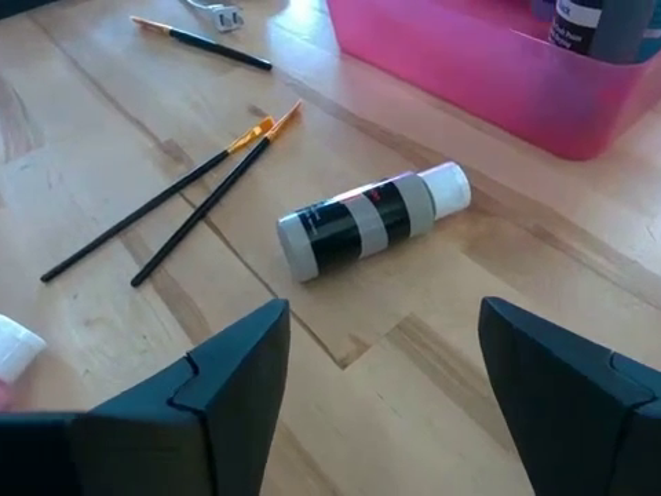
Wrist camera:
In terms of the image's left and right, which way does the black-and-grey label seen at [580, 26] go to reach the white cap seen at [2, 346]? Left.
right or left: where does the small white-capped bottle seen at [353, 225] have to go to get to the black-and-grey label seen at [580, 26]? Right.
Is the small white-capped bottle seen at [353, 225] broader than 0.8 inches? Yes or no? Yes.
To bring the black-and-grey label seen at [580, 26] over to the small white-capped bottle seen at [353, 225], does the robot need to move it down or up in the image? Down.
